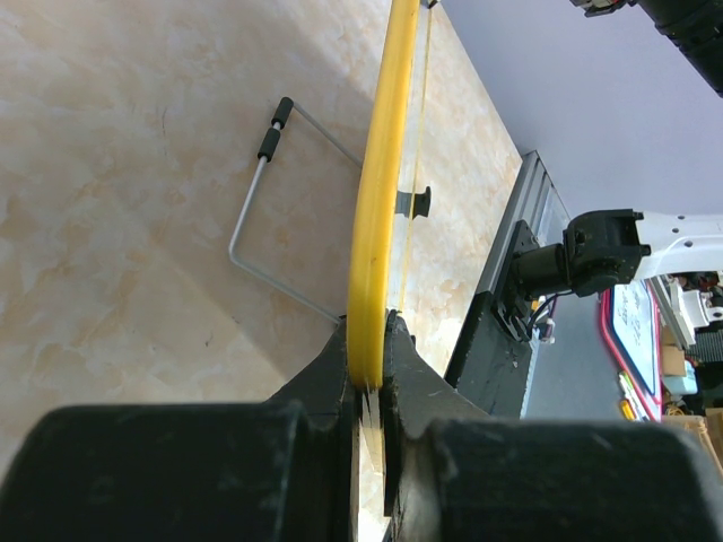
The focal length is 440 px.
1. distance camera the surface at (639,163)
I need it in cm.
Looks like 72.9 cm.
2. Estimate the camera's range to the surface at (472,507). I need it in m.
Roughly 0.034 m.
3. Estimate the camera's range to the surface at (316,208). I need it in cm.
The depth is 34.7 cm.
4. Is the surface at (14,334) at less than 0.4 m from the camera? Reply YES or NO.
YES.
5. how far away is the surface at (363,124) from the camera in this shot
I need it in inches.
Depth: 16.6 in.
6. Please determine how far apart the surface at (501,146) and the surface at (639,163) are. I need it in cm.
My estimate is 25.0 cm.
